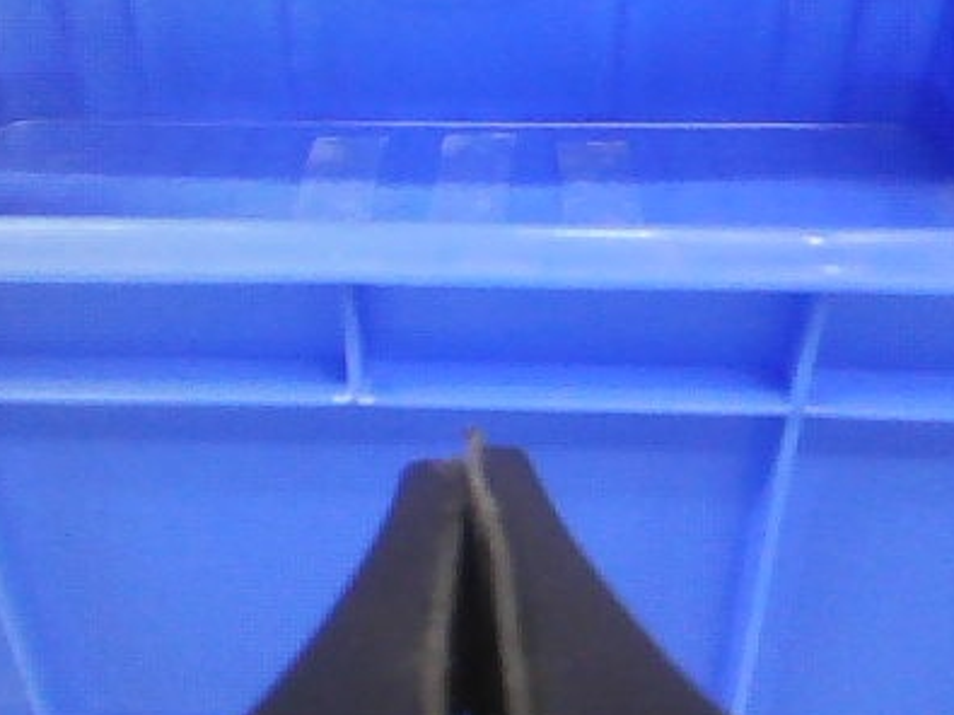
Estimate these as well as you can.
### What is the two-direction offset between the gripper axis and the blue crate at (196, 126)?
Left: 11.4 centimetres and down: 7.4 centimetres.

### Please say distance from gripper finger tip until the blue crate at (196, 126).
Around 42.4 centimetres.

